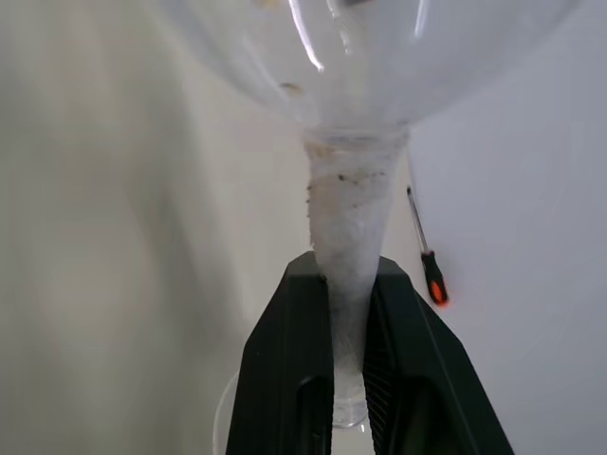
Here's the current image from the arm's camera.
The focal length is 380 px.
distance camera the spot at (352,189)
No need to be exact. Close to 0.06 m.
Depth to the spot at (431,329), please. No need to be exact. About 0.07 m from the camera.
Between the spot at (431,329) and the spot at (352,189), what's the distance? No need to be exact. It comes to 0.03 m.
